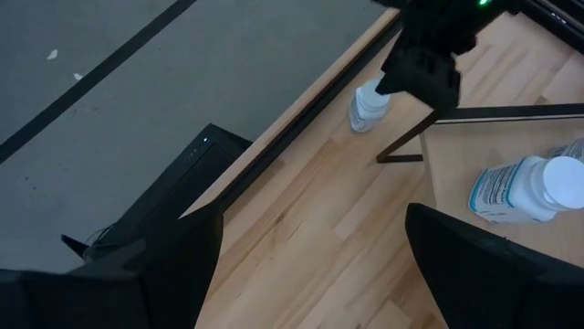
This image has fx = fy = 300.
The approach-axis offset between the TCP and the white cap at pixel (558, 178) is 0.10 m.
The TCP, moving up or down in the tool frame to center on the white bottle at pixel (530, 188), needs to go 0.03 m down.
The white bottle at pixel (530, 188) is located 0.19 m from the end effector's fingertips.
